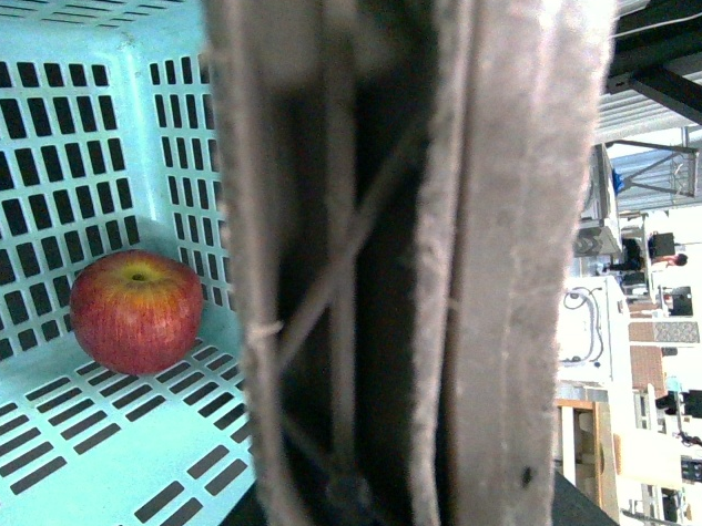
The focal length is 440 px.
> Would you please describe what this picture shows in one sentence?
A close-up gripper part blocks the middle of the view, with a red apple in a light blue-green slotted basket on the left and a cluttered indoor workspace on the right.
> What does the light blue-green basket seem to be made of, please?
Plastic
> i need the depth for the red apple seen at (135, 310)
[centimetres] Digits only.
25.5
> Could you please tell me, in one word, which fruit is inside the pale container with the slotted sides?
Apple
